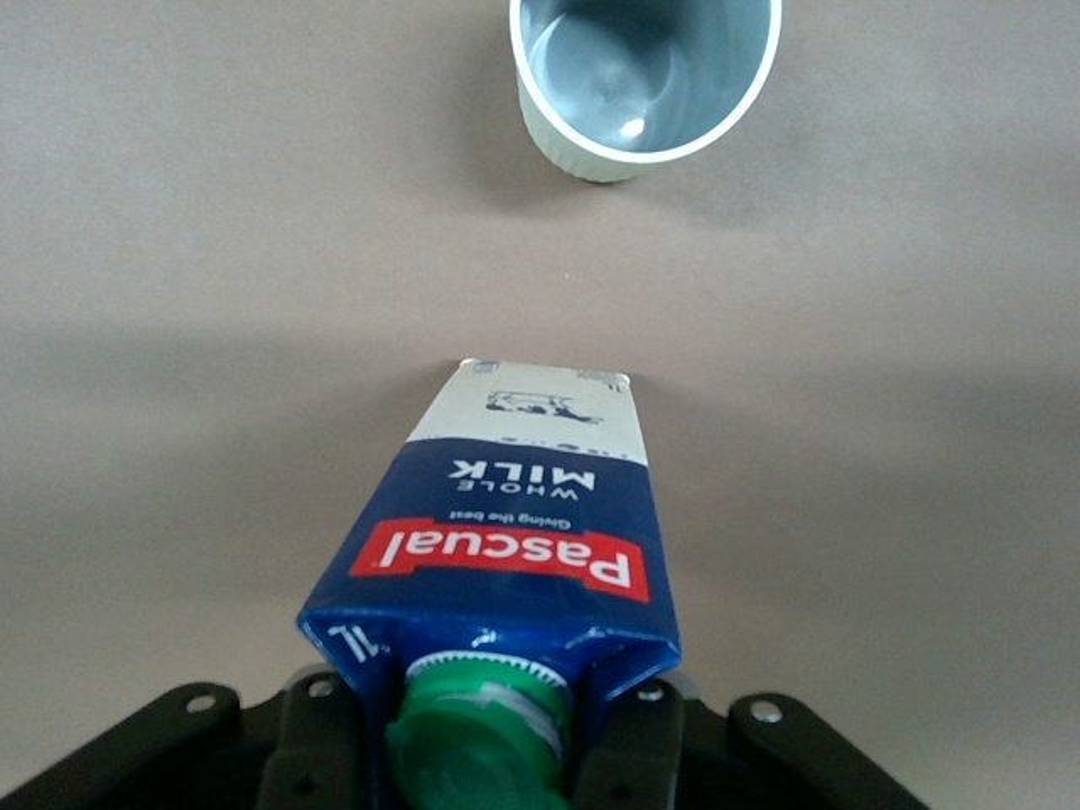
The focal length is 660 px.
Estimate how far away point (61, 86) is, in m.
0.278
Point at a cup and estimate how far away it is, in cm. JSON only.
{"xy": [631, 85], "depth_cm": 28.5}
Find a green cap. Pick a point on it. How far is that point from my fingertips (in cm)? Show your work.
Where the fingertips would meet: at (504, 659), depth ≈ 16.4 cm
Green cap: at (478, 733), depth ≈ 10.2 cm
Forward = object depth - fingertip depth = 10.2 - 16.4 = -6.2 cm
Right of the fingertips ≈ 0.0 cm
Down from the fingertips ≈ -1.2 cm
Straight-line distance = √(forward² + right² + down²) = √((-6.2)² + 0.0² + (-1.2)²) = 6.3 cm
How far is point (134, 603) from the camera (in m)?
0.338
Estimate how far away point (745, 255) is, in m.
0.305
